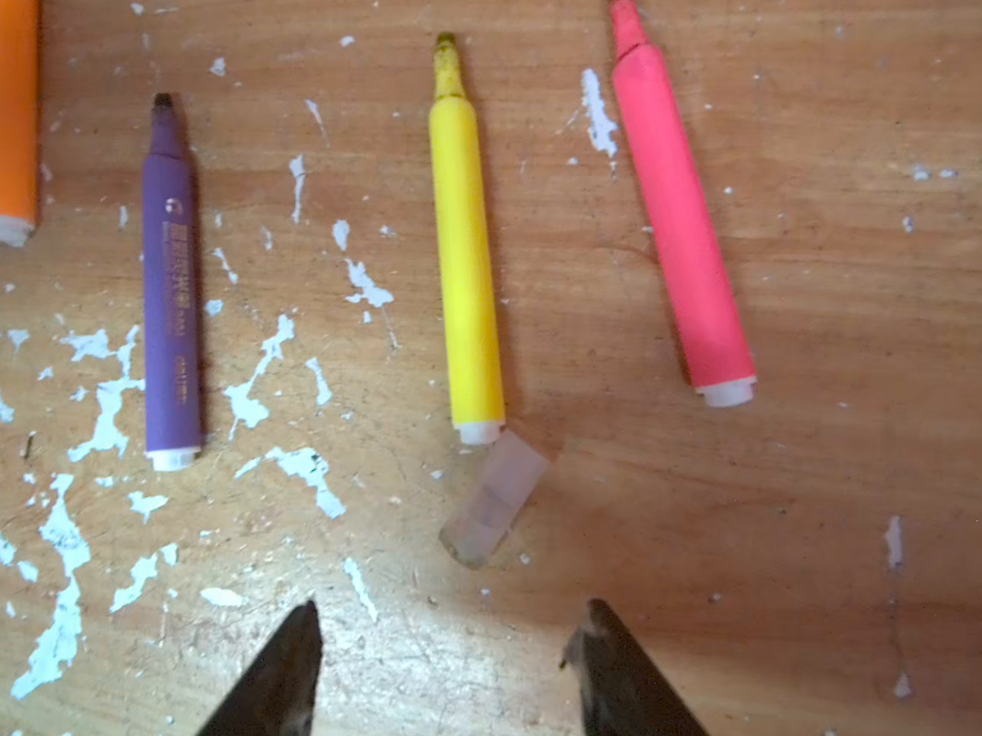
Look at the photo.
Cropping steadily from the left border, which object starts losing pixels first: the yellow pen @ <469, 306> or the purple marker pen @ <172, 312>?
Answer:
The purple marker pen.
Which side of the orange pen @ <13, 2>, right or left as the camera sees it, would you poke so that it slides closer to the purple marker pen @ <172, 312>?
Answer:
Left.
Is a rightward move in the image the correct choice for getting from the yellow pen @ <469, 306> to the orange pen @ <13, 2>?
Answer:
No.
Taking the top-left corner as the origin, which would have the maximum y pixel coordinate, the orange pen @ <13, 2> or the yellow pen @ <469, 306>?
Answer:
The yellow pen.
